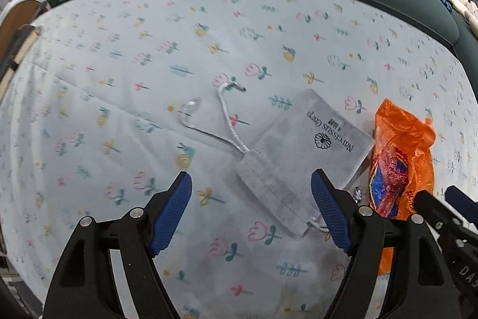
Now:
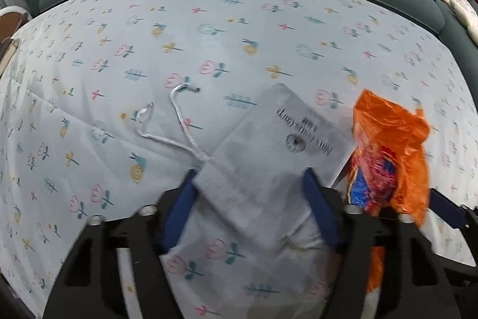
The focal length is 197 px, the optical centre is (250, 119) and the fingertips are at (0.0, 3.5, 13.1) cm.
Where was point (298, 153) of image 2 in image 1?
[324, 149]
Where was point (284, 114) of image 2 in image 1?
[313, 115]
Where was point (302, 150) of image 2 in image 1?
[328, 146]
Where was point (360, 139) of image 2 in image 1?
[380, 141]
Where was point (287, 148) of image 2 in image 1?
[315, 144]
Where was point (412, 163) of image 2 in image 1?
[420, 164]
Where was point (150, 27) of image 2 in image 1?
[192, 26]
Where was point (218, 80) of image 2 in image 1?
[262, 82]
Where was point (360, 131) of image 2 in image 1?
[380, 134]
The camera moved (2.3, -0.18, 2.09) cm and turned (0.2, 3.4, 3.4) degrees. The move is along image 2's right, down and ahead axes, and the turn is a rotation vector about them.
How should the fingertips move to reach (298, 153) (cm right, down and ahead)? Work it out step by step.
Same point in image 1: (324, 149)
Lens distortion: too large to triangulate
Estimated depth ≈ 12.4 cm
Right of the camera = (x − centre x) × depth / focal length = (298 − 250) × 12.4 / 197 = 3.0 cm
Down from the camera = (y − centre y) × depth / focal length = (153 − 119) × 12.4 / 197 = 2.1 cm
From the fingertips = (right, down, depth) − fingertips = (3.0, 2.1, 12.4) − (0.0, 3.5, 13.1) = (3.0, -1.4, -0.7) cm
Would the fingertips close on that exact spot? maybe
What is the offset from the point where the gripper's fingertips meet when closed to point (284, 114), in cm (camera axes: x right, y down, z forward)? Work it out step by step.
Same point in image 1: (313, 115)
Lens distortion: too large to triangulate
Estimated depth ≈ 13.5 cm
Right of the camera = (x − centre x) × depth / focal length = (284 − 250) × 13.5 / 197 = 2.3 cm
Down from the camera = (y − centre y) × depth / focal length = (114 − 119) × 13.5 / 197 = -0.3 cm
From the fingertips = (right, down, depth) − fingertips = (2.3, -0.3, 13.5) − (0.0, 3.5, 13.1) = (2.3, -3.8, 0.4) cm
Would the fingertips close on that exact spot? no
